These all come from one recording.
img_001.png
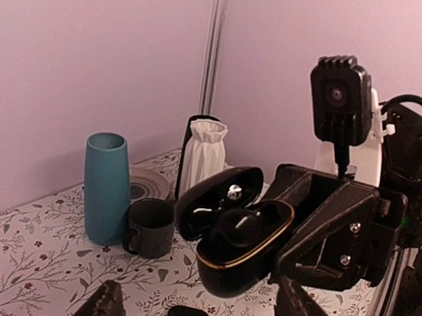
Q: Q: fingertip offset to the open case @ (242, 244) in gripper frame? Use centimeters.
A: right 1.6, up 0.4, forward 2.1
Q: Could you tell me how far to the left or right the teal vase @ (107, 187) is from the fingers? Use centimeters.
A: left 16.0
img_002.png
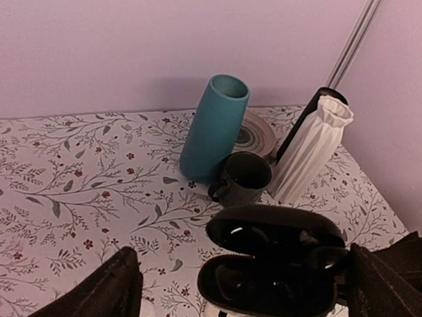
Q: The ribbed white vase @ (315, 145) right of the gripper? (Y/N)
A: Y
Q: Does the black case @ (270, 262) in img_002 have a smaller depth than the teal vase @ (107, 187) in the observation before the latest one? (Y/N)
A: Y
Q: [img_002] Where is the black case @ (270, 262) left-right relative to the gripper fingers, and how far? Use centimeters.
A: right 1.0
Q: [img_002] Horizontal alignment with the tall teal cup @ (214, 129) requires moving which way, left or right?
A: left
